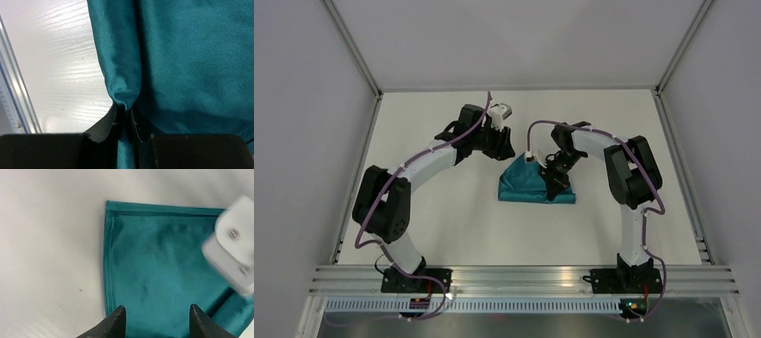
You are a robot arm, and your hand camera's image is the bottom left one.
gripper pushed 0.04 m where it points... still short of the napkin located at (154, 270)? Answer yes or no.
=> Yes.
